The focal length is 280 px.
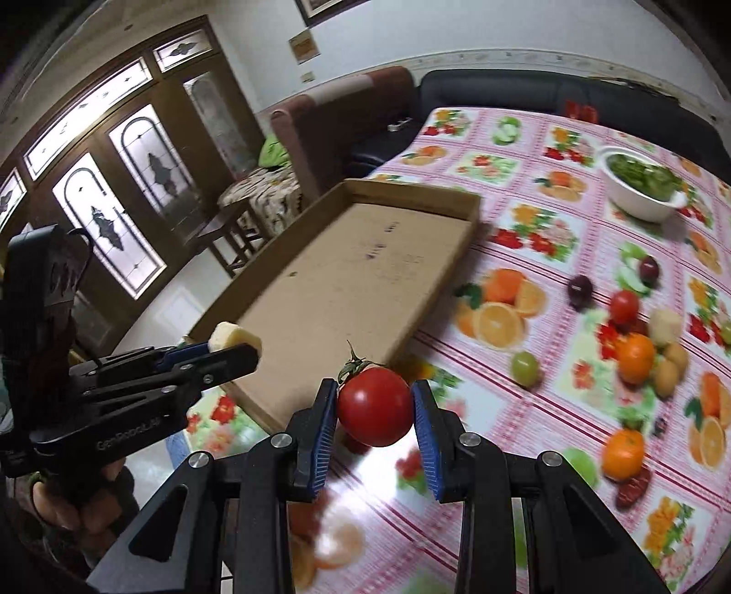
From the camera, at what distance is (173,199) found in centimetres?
216.7

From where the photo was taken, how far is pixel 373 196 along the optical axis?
360 millimetres

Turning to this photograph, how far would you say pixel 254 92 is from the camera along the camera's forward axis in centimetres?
219.9

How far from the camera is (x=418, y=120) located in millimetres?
1352

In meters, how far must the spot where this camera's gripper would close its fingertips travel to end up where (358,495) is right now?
0.091

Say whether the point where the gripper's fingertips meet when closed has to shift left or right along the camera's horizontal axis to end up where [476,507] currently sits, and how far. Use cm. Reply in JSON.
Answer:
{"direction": "right", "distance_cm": 2.3}

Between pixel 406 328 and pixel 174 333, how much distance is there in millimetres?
2222

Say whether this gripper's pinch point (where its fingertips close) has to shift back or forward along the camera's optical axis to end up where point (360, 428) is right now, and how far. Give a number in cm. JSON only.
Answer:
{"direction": "back", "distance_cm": 2.7}

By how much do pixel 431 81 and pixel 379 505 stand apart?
1.797 meters

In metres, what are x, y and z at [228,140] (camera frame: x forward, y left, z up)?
(2.370, 1.601, 1.921)

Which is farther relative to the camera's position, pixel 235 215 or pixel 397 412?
pixel 235 215

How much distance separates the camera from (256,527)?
44mm

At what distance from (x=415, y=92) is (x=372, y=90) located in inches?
11.45

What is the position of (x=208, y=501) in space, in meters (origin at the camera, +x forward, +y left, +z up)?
(0.051, 0.042, -0.048)

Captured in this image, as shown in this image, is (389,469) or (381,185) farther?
(381,185)

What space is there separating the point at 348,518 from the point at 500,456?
0.447 ft

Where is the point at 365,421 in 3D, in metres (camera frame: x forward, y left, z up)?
(0.101, 0.003, -0.041)

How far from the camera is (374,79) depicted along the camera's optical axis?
1.172 meters

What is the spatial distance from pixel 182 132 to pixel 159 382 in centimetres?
315.0

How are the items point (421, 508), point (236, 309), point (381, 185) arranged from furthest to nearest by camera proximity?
point (381, 185)
point (236, 309)
point (421, 508)

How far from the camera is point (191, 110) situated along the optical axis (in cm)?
182.3

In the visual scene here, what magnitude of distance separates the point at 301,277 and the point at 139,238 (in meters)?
2.902

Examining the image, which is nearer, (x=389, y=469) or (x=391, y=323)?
(x=389, y=469)

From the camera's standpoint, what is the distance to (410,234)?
1.011 feet

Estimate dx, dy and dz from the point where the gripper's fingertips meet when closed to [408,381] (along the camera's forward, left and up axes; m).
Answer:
(0.077, -0.026, -0.014)

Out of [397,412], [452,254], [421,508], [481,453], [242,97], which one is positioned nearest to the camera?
[481,453]

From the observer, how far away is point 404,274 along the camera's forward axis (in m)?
0.271
